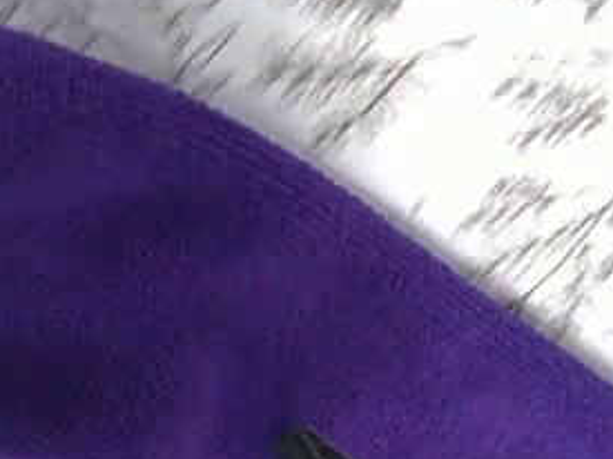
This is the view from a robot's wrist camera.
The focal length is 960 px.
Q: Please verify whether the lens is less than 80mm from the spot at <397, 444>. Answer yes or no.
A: no
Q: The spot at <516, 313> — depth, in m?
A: 0.160m
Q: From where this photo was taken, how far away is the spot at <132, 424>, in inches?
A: 5.6in
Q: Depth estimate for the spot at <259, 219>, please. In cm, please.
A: 13.6cm
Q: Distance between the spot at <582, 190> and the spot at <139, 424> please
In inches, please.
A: 2.9in
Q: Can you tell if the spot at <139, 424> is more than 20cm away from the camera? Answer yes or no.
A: no
